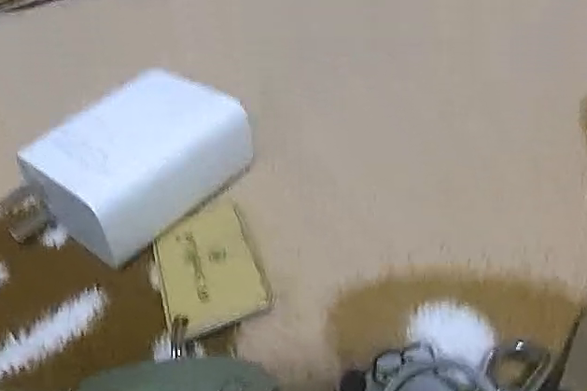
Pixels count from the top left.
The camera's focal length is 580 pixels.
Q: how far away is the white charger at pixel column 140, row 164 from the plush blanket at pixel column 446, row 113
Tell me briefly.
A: approx 118 millimetres
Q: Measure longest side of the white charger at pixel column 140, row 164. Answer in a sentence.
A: It measures roughly 84 millimetres.
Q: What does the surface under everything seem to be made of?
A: Soft, fuzzy fabric
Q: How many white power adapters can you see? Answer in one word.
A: One
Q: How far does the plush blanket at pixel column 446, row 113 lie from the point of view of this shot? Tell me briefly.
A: Estimated at 199 millimetres.
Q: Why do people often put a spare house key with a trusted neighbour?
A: So they can still get in if they lose their own key or lock themselves out.
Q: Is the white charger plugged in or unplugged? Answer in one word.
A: Unplugged
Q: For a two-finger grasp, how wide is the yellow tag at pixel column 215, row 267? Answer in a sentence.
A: I'd put it at 30 millimetres.
